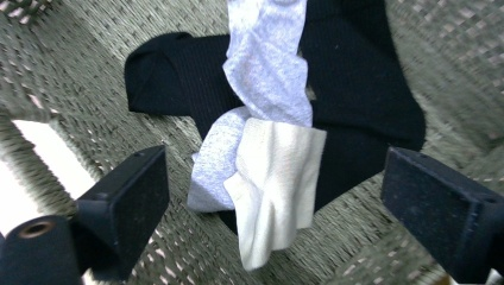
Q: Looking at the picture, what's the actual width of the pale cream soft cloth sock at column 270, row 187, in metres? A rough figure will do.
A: 0.07
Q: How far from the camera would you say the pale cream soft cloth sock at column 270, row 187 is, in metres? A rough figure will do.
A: 0.16
